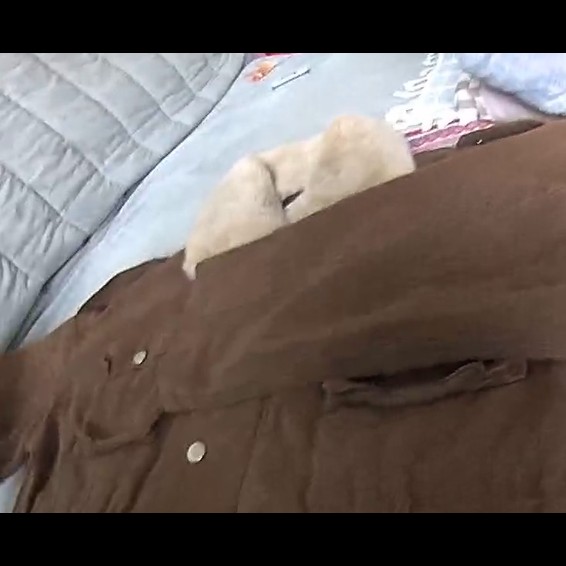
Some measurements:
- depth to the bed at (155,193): 89 cm
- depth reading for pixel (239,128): 96 cm
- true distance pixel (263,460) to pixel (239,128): 81 cm
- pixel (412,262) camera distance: 33 cm
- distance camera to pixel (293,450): 27 cm
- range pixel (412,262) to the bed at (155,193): 68 cm
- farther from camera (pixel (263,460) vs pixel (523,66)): Pixel (523,66)
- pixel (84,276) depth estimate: 77 cm
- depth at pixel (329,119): 71 cm
